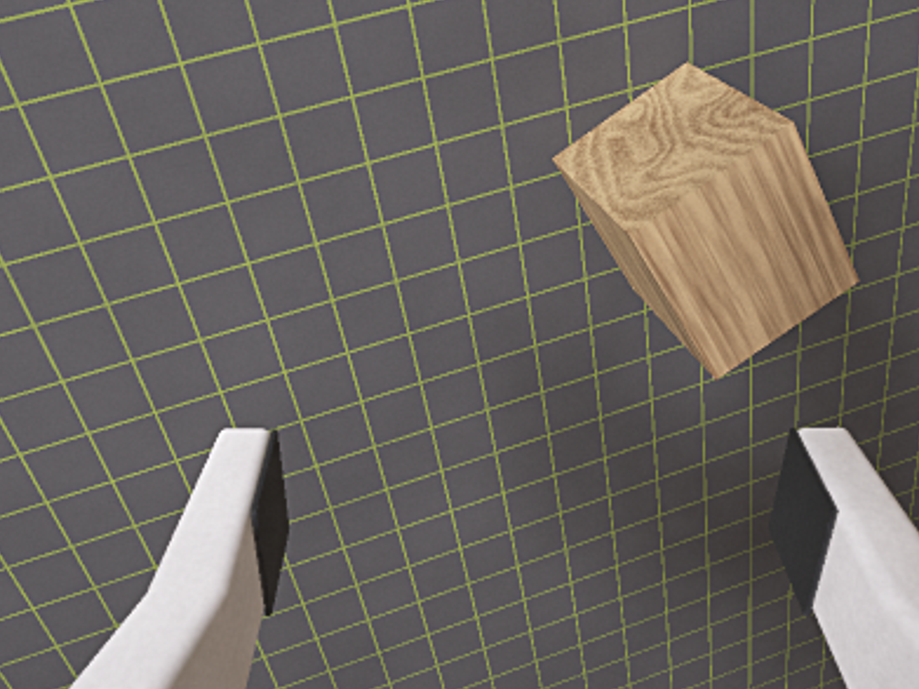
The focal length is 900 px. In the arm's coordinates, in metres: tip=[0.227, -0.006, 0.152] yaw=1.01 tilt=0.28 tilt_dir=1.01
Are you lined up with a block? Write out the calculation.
Block: at (710, 215)
Going straight down, the gripper lands at: (349, 132)
Offset right in the picture: about 0.076 m
Offset up in the picture: about -0.011 m
Picture right, in the arm's axes = (cos(yaw), sin(yaw)) = (cos(1.01), sin(1.01)) = (0.532, 0.847)
Picture up, in the arm's axes = (-sin(yaw), cos(yaw)) = (-0.847, 0.532)
Move = offset right * picture right + offset up * picture up = 0.076 * (0.532, 0.847) + (-0.011) * (-0.847, 0.532) = (0.050, 0.059) m
Target = tip + move = (0.227, -0.006) + (0.050, 0.059) = (0.277, 0.053) m
Length of the move = sqrt(0.050^2 + 0.059^2) = 0.077 m
Lined up (within 0.02 m)? 0.077 >= 0.02, so no
